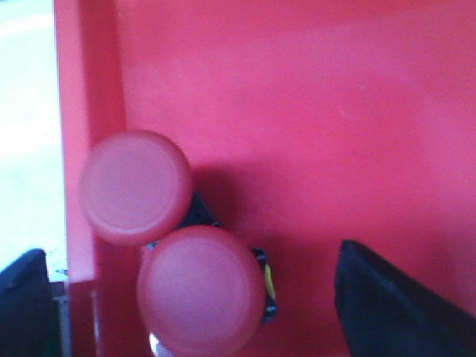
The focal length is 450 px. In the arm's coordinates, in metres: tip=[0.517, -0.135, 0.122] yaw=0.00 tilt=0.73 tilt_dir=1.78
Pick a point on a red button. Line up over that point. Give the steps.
Red button: pixel (135, 184)
Where the gripper would land: (210, 284)
Offset right in the picture: about -0.022 m
Offset up in the picture: about 0.030 m
Picture right, in the arm's axes = (cos(yaw), sin(yaw)) = (cos(0.00), sin(0.00)) = (1.000, 0.000)
Picture up, in the arm's axes = (-sin(yaw), cos(yaw)) = (0.000, 1.000)
Move = offset right * picture right + offset up * picture up = -0.022 * (1.000, 0.000) + 0.030 * (0.000, 1.000) = (-0.022, 0.030) m
Target = tip + move = (0.517, -0.135) + (-0.022, 0.030) = (0.495, -0.105) m
Distance to move = sqrt((-0.022)^2 + 0.030^2) = 0.037 m
Lined up before the move (within 0.02 m)? 0.037 >= 0.02, so no
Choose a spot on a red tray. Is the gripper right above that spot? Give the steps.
Red tray: pixel (315, 77)
Where the gripper would land: (210, 284)
Offset right in the picture: about 0.044 m
Offset up in the picture: about 0.103 m
Picture right, in the arm's axes = (cos(yaw), sin(yaw)) = (cos(0.00), sin(0.00)) = (1.000, 0.000)
Picture up, in the arm's axes = (-sin(yaw), cos(yaw)) = (0.000, 1.000)
Move = offset right * picture right + offset up * picture up = 0.044 * (1.000, 0.000) + 0.103 * (0.000, 1.000) = (0.044, 0.103) m
Target = tip + move = (0.517, -0.135) + (0.044, 0.103) = (0.561, -0.032) m
Distance to move = sqrt(0.044^2 + 0.103^2) = 0.112 m
Lined up (within 0.02 m)? 0.112 >= 0.02, so no
